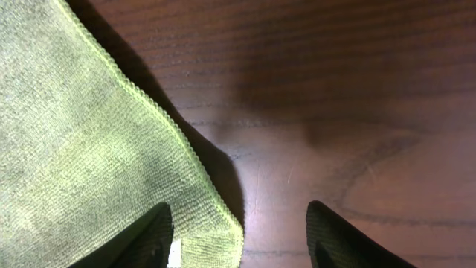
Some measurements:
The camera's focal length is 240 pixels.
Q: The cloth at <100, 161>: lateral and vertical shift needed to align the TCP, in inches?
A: left: 2.9 in, up: 0.1 in
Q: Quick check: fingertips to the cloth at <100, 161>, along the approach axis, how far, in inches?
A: around 1.5 in
